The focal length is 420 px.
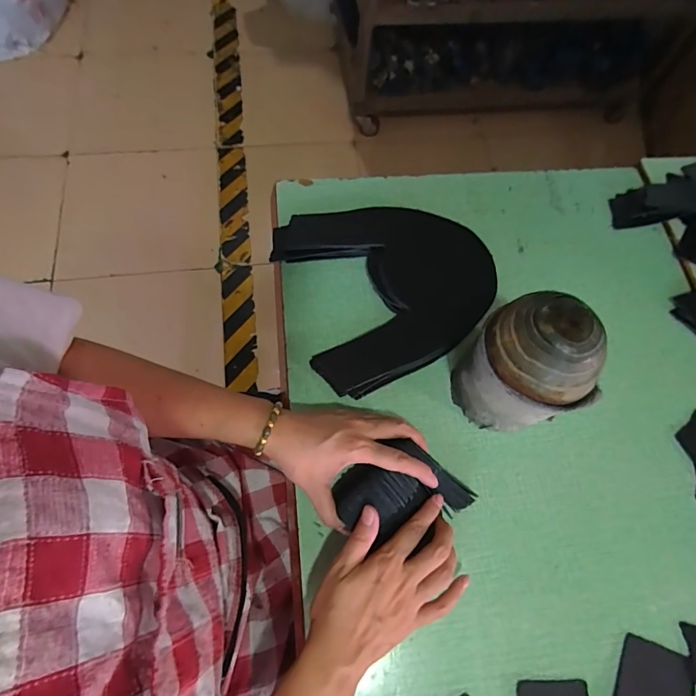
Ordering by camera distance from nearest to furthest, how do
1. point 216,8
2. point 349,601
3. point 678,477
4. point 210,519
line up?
point 349,601 < point 210,519 < point 678,477 < point 216,8

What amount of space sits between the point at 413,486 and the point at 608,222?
46.0cm

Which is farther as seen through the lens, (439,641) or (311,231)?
(311,231)

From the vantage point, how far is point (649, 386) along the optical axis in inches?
19.07

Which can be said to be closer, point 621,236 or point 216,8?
point 621,236

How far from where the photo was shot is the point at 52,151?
1.467 meters

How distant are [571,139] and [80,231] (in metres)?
1.895

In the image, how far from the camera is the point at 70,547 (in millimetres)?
193

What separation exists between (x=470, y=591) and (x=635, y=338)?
1.180 feet

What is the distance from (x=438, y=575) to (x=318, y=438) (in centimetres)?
15.6

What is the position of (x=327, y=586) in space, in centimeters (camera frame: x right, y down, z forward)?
(-1.7, 19.8, 34.4)

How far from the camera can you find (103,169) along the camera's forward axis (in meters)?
1.488

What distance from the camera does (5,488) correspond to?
7.16 inches

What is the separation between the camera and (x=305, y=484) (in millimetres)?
381

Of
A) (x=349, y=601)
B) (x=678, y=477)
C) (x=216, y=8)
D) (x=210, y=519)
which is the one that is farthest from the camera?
(x=216, y=8)

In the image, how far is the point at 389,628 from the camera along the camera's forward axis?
13.20 inches

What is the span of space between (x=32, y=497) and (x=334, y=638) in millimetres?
244

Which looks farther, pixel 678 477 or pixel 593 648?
pixel 678 477

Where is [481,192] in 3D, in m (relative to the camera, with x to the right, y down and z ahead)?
(0.183, -0.213, 0.572)

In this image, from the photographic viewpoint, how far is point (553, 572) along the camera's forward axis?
0.406 m

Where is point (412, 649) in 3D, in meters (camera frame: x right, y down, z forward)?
(0.059, 0.275, 0.376)

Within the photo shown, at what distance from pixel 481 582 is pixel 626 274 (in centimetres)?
42.1

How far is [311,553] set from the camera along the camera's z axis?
1.324 ft
